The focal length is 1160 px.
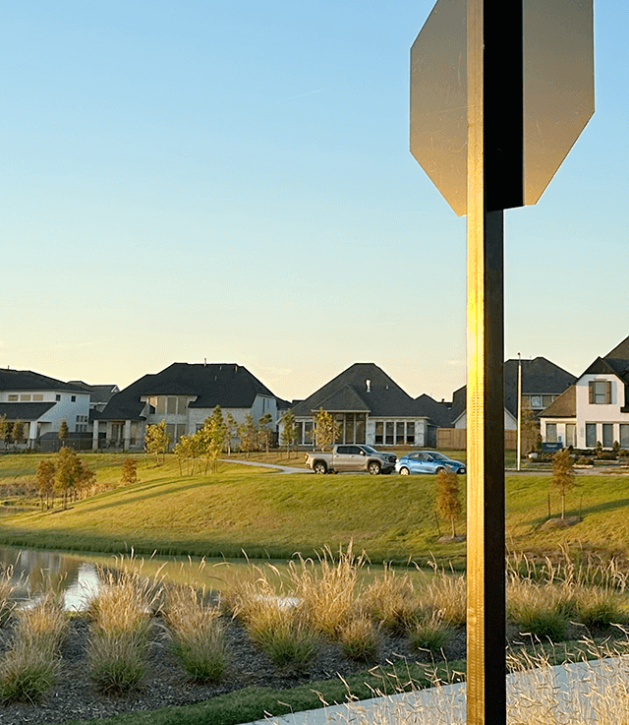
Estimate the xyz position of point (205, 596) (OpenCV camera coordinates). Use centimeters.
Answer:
(-121, 261, 1343)

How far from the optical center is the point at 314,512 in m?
44.6

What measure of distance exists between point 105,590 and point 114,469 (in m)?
56.4

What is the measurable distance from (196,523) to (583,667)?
36.5 meters

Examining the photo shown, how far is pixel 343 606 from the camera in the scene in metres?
11.9

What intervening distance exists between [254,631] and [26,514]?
1665 inches

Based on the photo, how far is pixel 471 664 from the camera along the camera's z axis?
348cm

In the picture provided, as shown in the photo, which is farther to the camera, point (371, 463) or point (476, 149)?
point (371, 463)

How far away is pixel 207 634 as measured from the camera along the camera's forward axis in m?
10.8

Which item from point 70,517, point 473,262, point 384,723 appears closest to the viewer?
point 473,262

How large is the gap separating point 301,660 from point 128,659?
5.38 feet

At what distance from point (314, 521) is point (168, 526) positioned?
19.9 feet

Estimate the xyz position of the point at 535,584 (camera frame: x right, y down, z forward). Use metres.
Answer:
(2.58, 2.58, 13.73)

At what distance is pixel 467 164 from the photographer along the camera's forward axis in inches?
144

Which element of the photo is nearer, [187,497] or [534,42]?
[534,42]

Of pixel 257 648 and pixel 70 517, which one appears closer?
pixel 257 648

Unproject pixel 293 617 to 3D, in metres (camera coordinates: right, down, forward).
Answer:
(-0.20, 2.48, 11.68)

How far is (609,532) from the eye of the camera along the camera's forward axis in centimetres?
3727

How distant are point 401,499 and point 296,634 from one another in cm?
3389

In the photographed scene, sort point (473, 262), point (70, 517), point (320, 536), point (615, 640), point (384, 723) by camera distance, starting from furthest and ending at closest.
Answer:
1. point (70, 517)
2. point (320, 536)
3. point (615, 640)
4. point (384, 723)
5. point (473, 262)

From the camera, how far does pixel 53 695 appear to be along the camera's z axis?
1001 cm

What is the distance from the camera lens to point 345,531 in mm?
41531

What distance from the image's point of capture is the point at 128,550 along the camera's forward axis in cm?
3716
